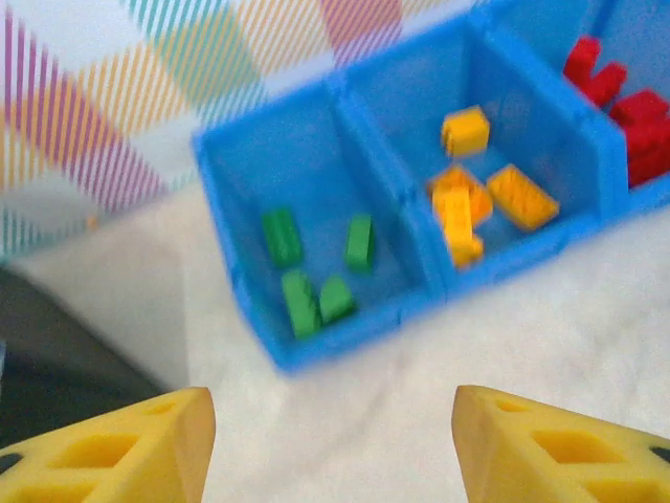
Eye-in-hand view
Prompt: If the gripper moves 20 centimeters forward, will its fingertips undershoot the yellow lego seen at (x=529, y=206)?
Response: yes

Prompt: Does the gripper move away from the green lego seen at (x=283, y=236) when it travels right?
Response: yes

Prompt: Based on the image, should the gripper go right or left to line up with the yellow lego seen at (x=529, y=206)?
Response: right

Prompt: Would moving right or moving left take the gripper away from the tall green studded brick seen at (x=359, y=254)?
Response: left

